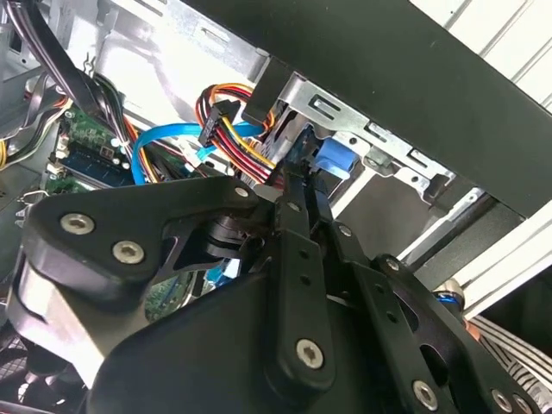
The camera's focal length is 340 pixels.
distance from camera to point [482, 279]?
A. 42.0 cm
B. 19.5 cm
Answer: A.
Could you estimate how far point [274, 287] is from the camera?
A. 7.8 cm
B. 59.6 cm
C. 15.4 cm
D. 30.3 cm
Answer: A.
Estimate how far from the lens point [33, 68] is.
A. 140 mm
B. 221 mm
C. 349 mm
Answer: B.
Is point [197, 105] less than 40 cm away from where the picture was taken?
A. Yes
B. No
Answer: A.
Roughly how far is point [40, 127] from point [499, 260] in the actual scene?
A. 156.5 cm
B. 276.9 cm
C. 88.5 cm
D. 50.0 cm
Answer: D.
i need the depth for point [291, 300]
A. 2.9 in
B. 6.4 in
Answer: A.
